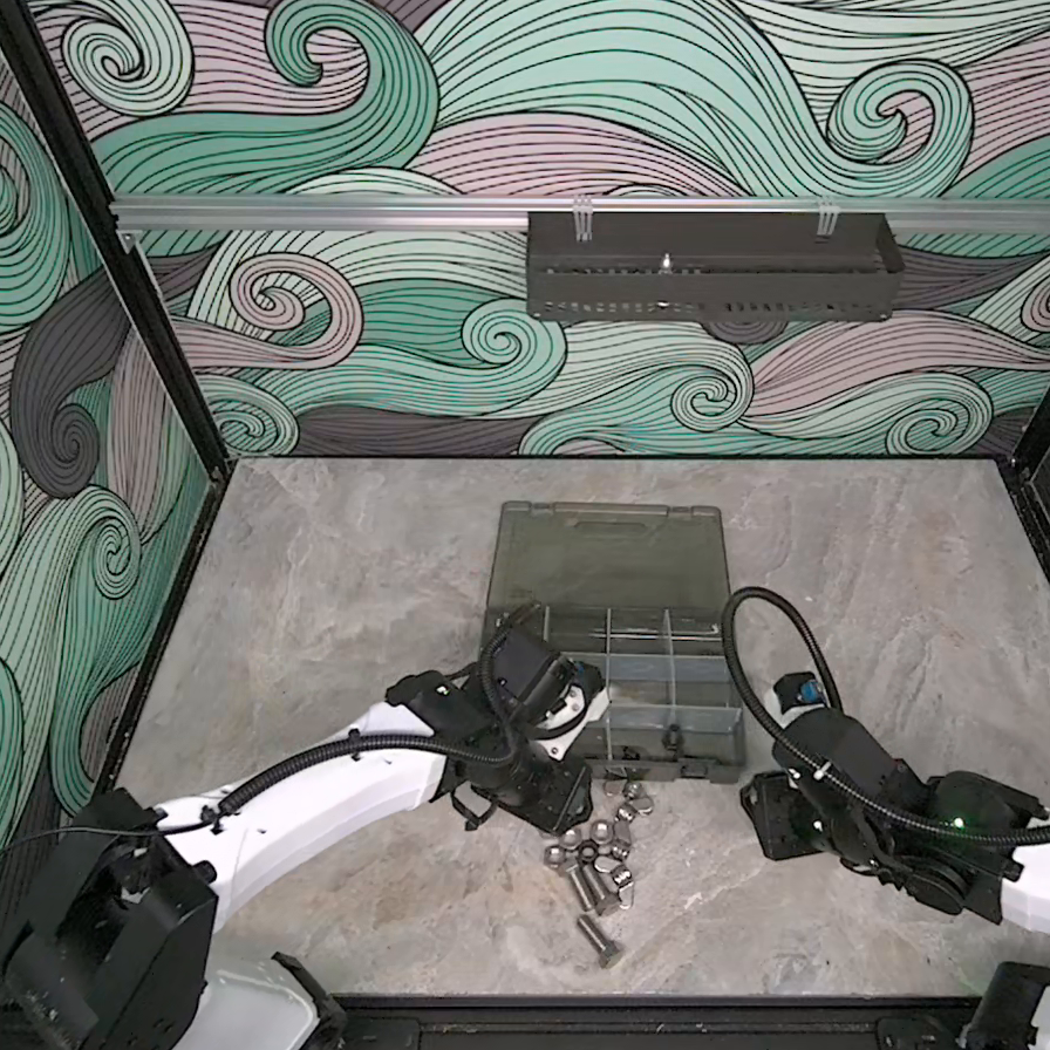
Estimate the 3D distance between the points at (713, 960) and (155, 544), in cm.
84.3
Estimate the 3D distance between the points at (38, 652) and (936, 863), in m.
0.865
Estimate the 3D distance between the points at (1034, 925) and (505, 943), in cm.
48.7
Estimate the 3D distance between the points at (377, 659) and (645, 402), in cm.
50.8
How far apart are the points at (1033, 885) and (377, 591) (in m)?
0.799
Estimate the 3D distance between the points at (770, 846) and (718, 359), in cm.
67.6
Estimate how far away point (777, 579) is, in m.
1.107
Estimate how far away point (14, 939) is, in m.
0.445
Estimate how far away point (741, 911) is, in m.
0.843
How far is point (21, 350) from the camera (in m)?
0.855
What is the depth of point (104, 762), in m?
0.992
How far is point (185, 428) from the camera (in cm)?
118.9
